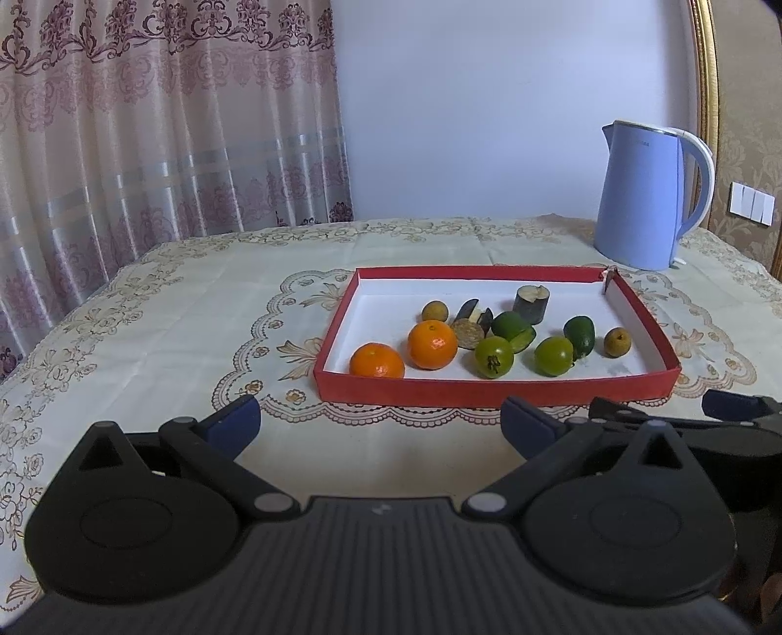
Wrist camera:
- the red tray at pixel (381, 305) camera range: 408 mm
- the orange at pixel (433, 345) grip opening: 41 mm
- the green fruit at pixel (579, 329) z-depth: 301 mm
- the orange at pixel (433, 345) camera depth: 294 mm
